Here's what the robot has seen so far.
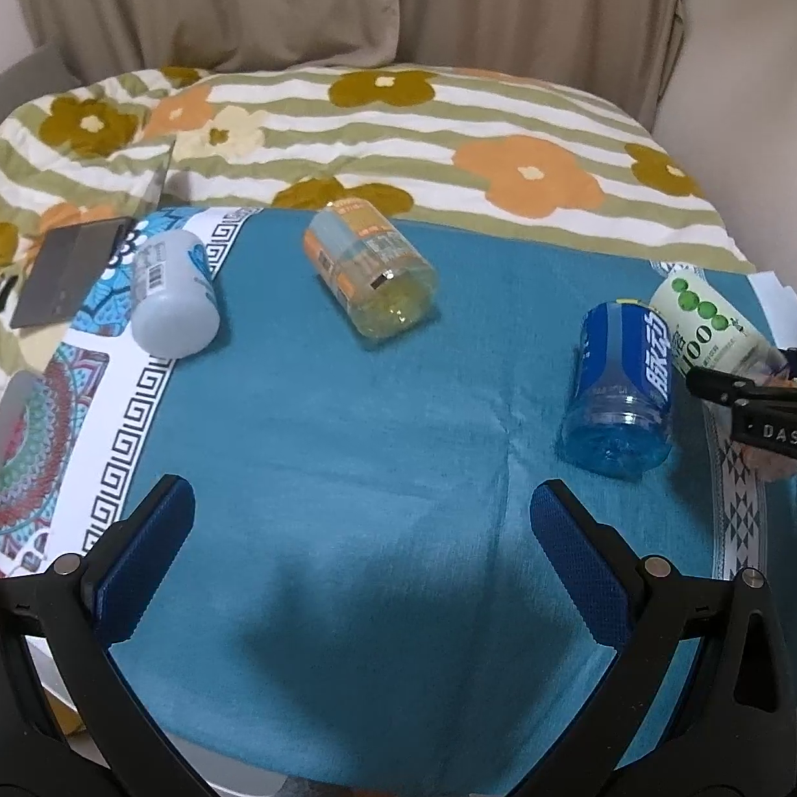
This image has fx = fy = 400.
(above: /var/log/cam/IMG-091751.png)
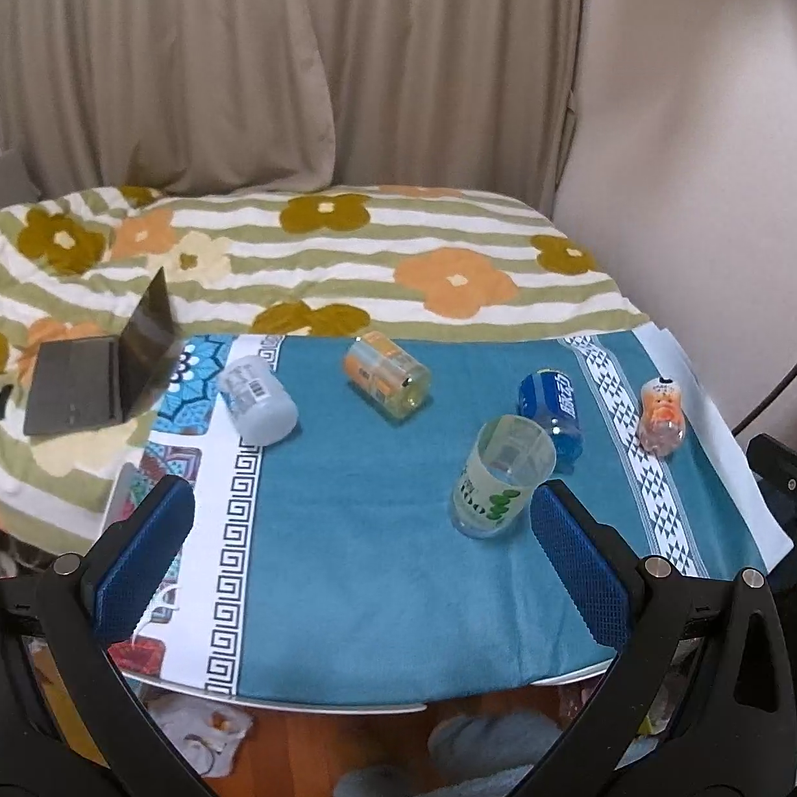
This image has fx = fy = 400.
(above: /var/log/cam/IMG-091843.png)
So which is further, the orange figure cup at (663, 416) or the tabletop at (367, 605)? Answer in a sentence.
The orange figure cup is farther.

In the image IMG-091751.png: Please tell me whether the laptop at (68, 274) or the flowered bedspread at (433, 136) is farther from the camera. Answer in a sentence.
That would be the flowered bedspread.

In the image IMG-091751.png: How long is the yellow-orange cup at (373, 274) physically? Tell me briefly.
Probably 9.8 cm.

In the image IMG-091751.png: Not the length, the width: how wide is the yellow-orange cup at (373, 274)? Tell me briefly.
Somewhere near 5.7 cm.

